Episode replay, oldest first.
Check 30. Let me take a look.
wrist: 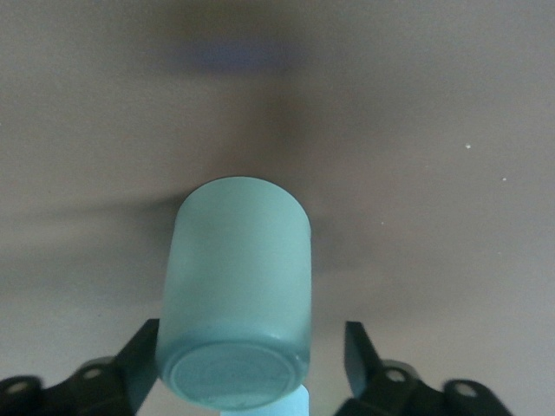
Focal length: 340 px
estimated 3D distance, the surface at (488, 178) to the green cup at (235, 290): 14.5 centimeters
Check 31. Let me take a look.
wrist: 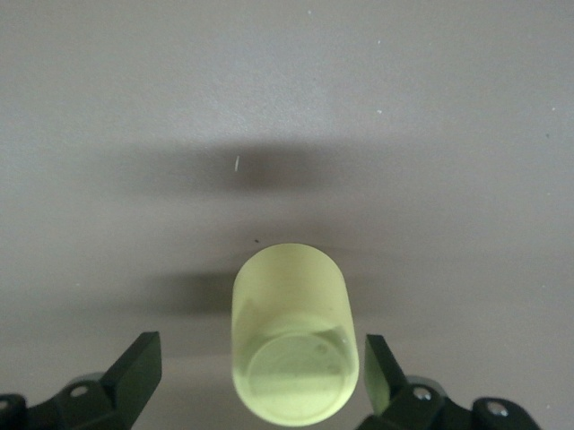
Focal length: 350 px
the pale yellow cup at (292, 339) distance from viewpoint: 14.3 centimeters
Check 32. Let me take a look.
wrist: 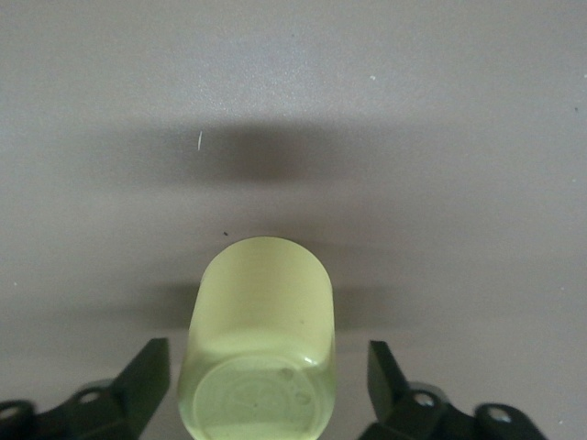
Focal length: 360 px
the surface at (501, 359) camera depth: 21.9 centimeters
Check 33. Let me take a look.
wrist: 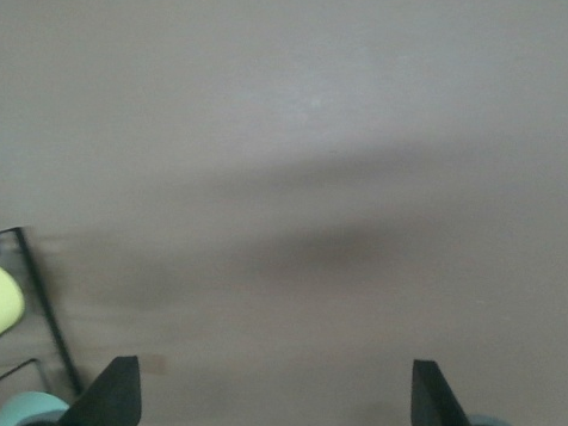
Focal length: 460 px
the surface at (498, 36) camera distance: 41.5 centimeters
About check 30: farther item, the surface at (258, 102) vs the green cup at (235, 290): the surface at (258, 102)
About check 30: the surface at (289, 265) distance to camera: 13.7 centimeters
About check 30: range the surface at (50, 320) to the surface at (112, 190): 11.7 centimeters
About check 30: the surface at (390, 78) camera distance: 14.5 centimeters
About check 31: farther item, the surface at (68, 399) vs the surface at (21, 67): the surface at (21, 67)
